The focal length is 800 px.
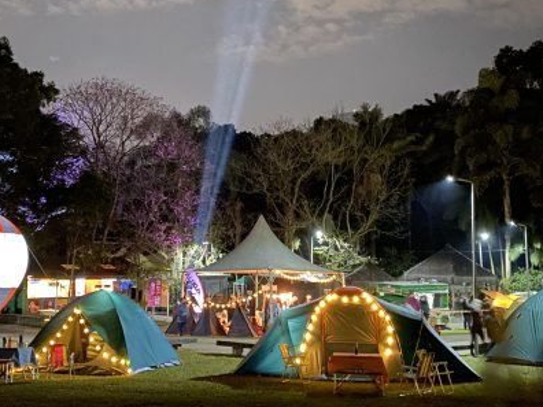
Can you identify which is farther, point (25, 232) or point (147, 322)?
point (25, 232)

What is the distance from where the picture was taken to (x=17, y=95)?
1513 inches

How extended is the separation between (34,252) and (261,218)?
1724 cm

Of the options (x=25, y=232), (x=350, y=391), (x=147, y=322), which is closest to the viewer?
(x=350, y=391)

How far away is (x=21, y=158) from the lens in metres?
39.9

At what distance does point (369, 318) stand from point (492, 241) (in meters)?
44.0

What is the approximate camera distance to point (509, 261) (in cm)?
5354

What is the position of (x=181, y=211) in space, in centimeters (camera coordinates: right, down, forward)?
(-493, 45, 4407)

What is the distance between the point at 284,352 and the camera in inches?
638

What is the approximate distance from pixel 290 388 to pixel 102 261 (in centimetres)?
3065

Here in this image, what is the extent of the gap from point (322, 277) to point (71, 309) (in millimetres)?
16901

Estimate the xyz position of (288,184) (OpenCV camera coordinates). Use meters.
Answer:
(0.91, -1.06, 44.04)

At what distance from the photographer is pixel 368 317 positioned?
17.3 meters

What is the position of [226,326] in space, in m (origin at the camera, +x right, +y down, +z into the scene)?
(-1.62, 4.41, 29.28)

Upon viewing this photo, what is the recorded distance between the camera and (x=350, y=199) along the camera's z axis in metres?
46.8

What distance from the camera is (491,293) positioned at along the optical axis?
35153 mm

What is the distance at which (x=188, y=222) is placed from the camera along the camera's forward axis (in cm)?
4443

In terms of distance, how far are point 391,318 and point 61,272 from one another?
30.7m

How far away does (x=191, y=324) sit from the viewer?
29.8 metres

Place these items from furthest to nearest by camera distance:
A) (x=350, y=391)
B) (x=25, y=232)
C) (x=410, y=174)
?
(x=410, y=174)
(x=25, y=232)
(x=350, y=391)

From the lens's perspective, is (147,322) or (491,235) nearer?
(147,322)

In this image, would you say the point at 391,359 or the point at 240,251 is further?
the point at 240,251

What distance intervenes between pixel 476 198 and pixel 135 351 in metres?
39.7
